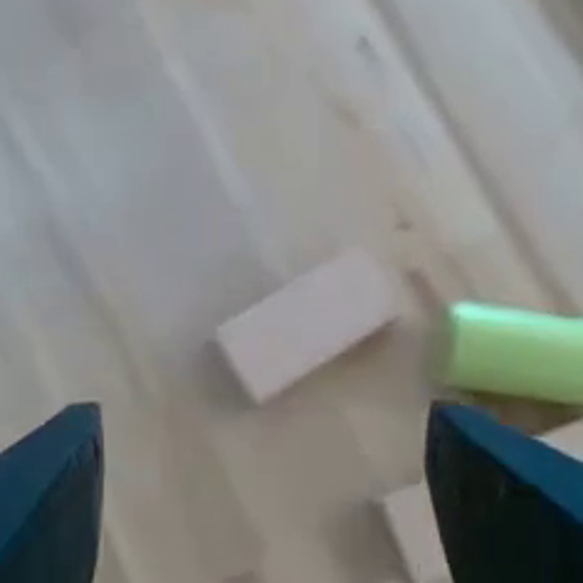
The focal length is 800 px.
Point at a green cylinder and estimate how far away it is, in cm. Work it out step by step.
Position in the image: (542, 354)
Edge pixels: (535, 399), (548, 314)
Apparent size = sqrt((548 - 535)^2 + (399 - 314)^2) = 86 px
Physical size: about 2.9 cm
Depth = focal length * physical size / apparent size = 800 * 2.9 / 86 = 27.0 cm
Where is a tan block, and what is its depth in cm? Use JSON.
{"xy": [307, 327], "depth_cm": 27.5}
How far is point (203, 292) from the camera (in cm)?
29.2
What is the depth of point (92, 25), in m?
0.32
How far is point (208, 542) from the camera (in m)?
0.27
